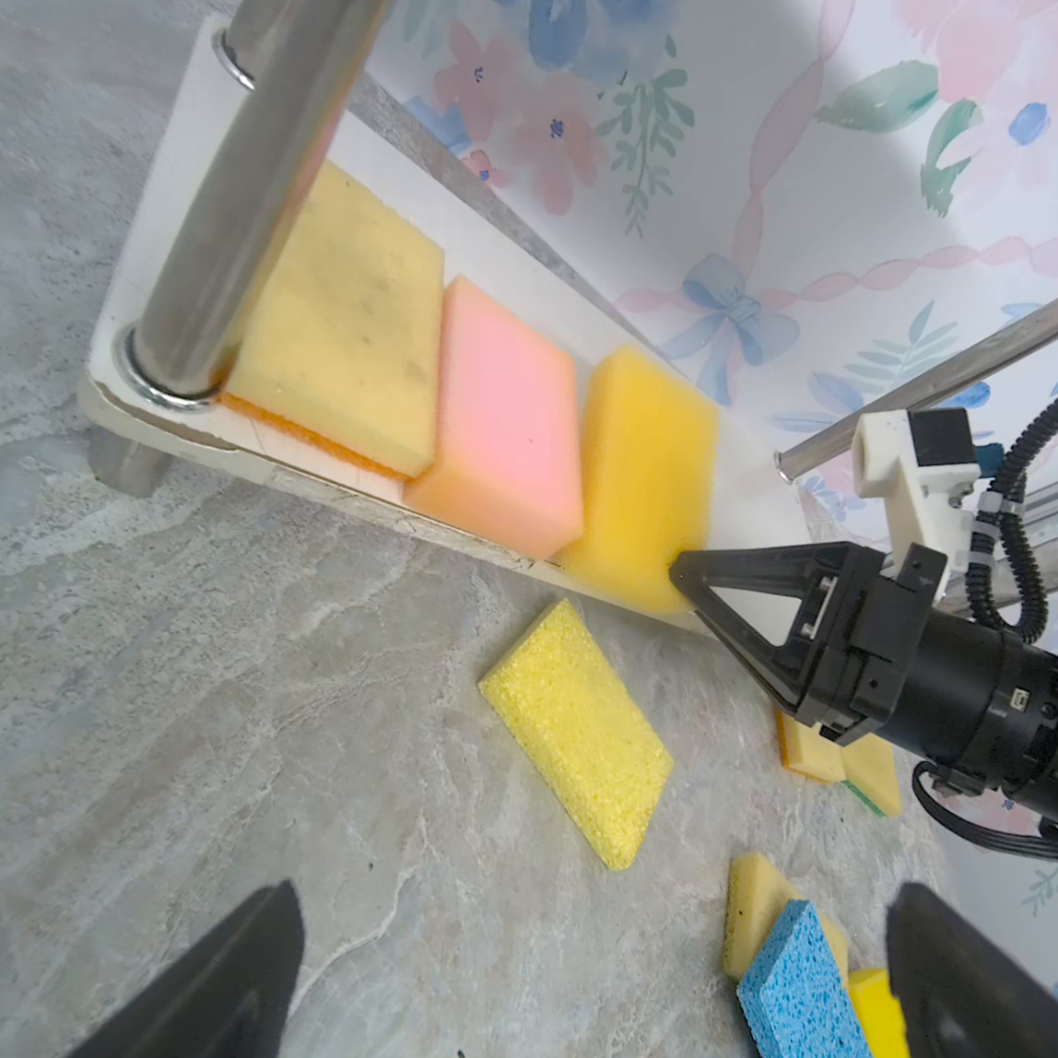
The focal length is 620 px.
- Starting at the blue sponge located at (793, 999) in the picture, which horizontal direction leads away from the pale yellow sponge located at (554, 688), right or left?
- right
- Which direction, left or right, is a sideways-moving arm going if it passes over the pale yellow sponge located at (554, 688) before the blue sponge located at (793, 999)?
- right
